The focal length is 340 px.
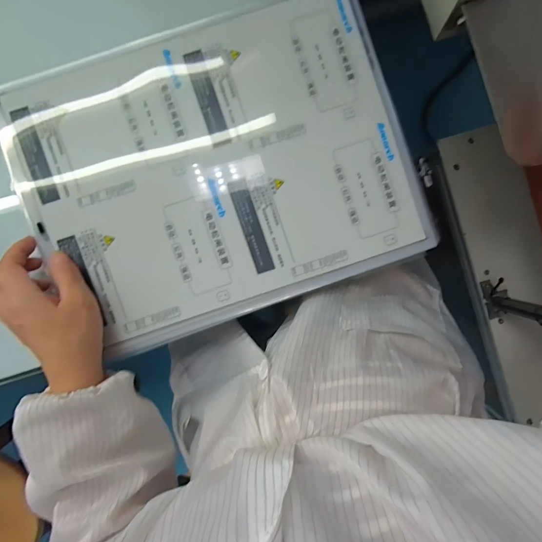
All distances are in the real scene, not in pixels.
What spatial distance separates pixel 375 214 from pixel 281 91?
157mm

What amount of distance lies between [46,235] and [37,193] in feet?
0.140

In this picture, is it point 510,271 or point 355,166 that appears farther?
point 510,271

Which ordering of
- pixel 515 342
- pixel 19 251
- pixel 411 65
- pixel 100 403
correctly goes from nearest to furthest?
pixel 100 403 < pixel 19 251 < pixel 515 342 < pixel 411 65

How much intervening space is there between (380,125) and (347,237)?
11.8 centimetres

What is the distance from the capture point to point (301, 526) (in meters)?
0.175

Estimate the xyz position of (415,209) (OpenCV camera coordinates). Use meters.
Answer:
(0.150, -0.064, 0.332)

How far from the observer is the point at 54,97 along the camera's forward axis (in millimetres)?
371

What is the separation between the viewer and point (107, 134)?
363mm

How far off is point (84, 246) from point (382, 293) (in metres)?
0.327

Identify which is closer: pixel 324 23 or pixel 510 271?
pixel 324 23

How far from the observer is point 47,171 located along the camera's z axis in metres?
0.374

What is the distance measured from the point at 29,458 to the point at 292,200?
1.030 ft

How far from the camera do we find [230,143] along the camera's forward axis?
0.348m

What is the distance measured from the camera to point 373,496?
0.611ft

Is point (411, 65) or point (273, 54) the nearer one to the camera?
point (273, 54)

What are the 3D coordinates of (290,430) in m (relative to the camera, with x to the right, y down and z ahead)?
(0.018, 0.125, 0.275)

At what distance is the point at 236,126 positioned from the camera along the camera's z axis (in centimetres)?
35.0

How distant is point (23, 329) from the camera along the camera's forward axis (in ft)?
1.106

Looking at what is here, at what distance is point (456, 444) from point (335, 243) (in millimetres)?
207

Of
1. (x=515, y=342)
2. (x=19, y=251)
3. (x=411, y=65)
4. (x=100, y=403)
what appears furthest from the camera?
(x=411, y=65)

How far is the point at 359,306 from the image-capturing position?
0.371 meters

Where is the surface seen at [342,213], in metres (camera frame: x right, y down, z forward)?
(0.075, -0.059, 0.341)
